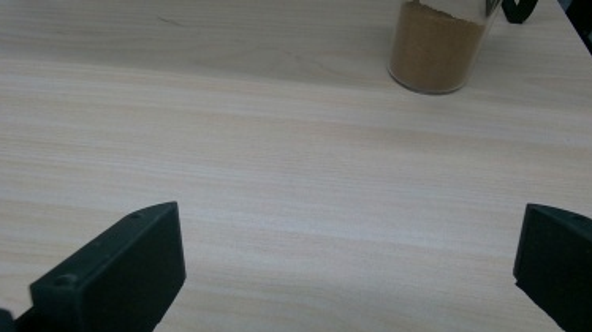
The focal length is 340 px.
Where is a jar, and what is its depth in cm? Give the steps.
Pixel: (439, 41)
Endpoints: (394, 34), (478, 50)
Apparent size = √((478 - 394)² + (50 - 34)²) = 86 px
Actual size ≈ 5.6 cm
Distance from the camera = focal length · actual size / apparent size = 340 · 5.6 / 86 = 22.1 cm
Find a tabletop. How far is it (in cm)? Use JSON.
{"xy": [314, 196], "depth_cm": 18.9}
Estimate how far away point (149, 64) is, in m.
0.26
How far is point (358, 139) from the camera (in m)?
0.21
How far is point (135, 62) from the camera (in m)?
0.26
